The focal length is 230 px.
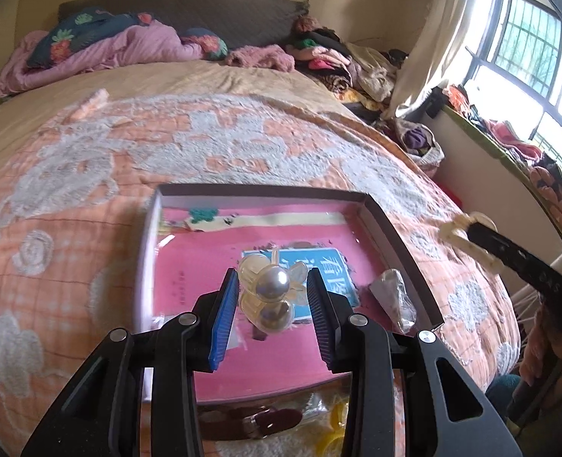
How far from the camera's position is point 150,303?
7.04 inches

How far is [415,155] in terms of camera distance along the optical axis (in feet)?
4.16

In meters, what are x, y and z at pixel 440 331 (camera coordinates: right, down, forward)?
(0.214, 0.139, 0.238)

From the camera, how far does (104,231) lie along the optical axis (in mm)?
212

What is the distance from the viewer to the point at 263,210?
0.994 ft

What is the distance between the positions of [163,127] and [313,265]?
0.39 meters

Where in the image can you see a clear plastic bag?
[394, 297]

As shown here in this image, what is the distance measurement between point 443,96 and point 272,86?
1.49m

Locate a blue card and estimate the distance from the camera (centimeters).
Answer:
[342,278], 26.2 centimeters

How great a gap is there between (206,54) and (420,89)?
1453 millimetres

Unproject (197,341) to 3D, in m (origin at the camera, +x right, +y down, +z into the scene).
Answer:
(-0.028, 0.039, 0.070)

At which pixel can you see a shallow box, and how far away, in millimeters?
(386, 224), 310 millimeters

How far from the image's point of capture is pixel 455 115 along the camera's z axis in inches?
49.70

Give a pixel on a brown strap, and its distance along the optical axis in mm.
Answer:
(257, 420), 98 mm

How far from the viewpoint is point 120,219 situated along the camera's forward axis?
231 mm

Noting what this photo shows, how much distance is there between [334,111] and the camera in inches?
30.31

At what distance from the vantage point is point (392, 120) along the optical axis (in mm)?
1404

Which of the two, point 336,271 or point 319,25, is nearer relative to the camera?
point 336,271

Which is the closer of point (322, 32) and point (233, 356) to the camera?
point (233, 356)

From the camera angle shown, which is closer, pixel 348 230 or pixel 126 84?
pixel 348 230

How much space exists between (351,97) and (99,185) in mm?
1615
